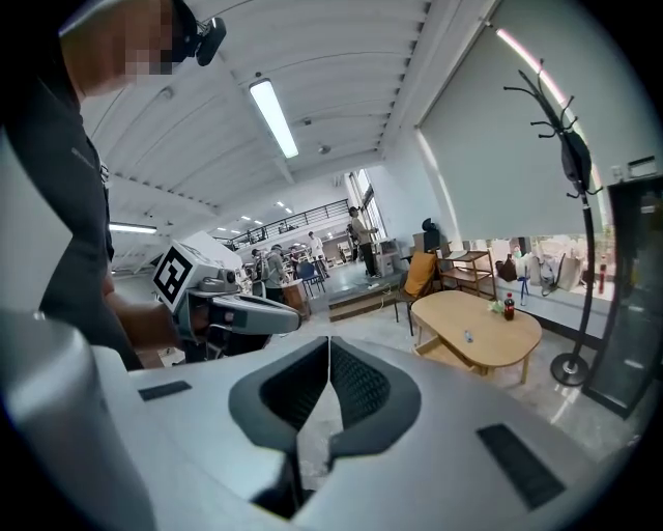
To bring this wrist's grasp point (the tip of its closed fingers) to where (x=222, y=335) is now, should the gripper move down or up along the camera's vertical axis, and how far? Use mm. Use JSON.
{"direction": "down", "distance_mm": 36}

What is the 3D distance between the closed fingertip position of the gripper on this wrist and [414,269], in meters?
1.869

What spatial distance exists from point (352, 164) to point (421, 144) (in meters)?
1.416

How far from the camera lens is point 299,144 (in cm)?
212.7

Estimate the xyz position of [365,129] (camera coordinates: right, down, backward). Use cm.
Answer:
(55.5, -222.4, -210.8)

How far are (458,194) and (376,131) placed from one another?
1.752 m

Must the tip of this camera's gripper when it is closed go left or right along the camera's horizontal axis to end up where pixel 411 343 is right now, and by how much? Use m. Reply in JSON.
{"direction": "right", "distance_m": 0.812}

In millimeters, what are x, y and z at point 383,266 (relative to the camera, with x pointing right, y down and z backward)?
(1140, 75, -3330)

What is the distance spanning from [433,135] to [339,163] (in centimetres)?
182.3

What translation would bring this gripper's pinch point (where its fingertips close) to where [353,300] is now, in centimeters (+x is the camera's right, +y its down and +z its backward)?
(40.7, 63.4, -268.3)

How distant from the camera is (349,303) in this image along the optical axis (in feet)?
9.132

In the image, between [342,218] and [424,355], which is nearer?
[424,355]

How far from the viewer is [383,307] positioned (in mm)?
2431

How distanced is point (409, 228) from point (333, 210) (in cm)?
214.1

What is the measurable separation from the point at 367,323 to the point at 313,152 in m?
2.978

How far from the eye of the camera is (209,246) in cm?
430.9

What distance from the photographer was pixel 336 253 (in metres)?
4.333

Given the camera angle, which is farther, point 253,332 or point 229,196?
point 229,196

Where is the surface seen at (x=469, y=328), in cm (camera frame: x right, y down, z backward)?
(80.0, 38.1, -69.2)

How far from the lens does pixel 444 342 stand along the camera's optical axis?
2.585 feet

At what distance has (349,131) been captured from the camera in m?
2.098

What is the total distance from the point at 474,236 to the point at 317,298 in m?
2.895

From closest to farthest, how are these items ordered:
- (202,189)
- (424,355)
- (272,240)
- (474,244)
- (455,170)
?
(424,355) → (455,170) → (474,244) → (202,189) → (272,240)

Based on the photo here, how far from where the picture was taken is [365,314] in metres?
2.400

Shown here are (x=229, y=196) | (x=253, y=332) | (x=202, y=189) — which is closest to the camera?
(x=253, y=332)

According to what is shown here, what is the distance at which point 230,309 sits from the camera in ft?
0.512
